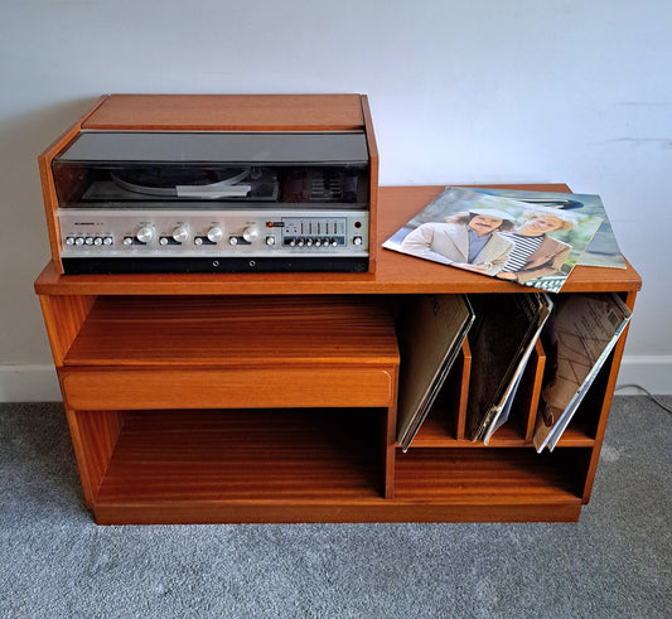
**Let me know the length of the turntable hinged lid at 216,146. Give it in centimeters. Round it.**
It measures roughly 49 cm.

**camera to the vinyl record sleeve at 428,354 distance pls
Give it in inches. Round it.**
Maybe 78 in.

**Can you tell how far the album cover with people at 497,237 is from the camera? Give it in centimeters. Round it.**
Around 192 cm.

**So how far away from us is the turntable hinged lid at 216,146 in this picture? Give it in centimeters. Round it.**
About 187 cm.

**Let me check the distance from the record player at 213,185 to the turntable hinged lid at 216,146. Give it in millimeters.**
Estimated: 71 mm.

